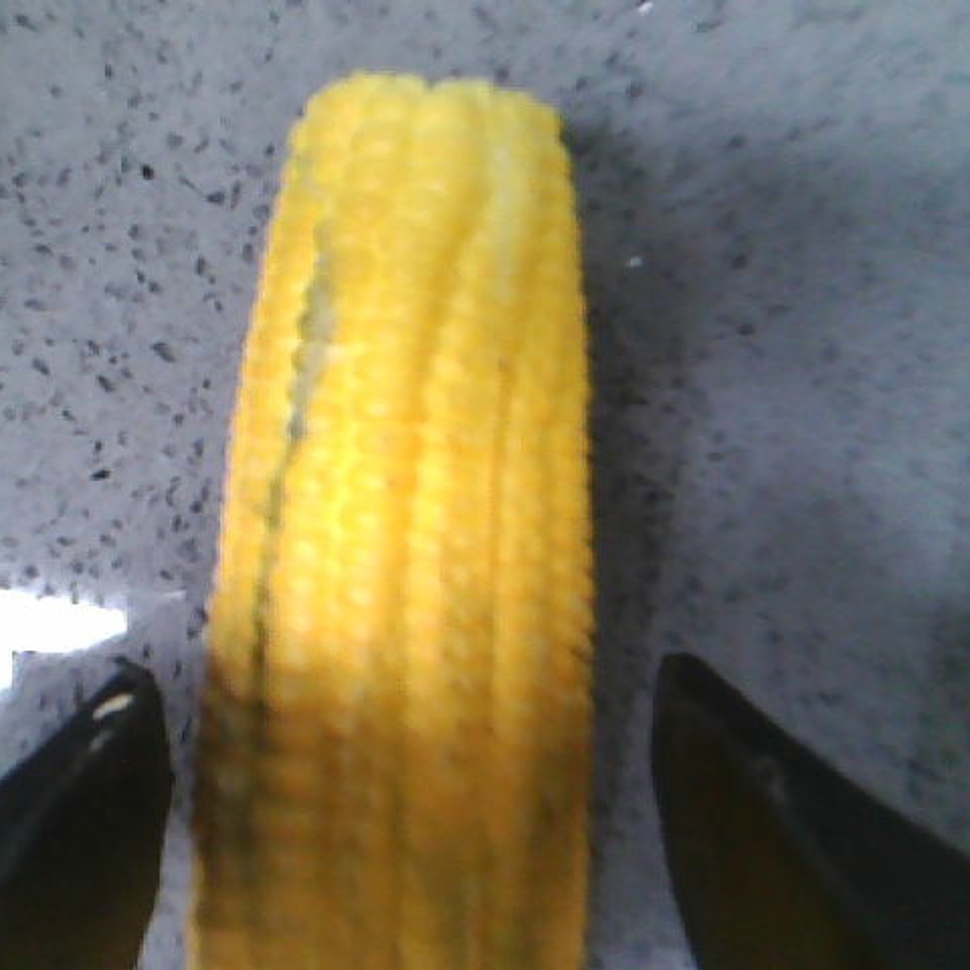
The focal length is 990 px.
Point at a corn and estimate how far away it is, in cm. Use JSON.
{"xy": [393, 797], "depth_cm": 10.6}
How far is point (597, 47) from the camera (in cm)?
15.9
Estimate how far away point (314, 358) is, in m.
0.11
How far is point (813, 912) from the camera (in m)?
0.07
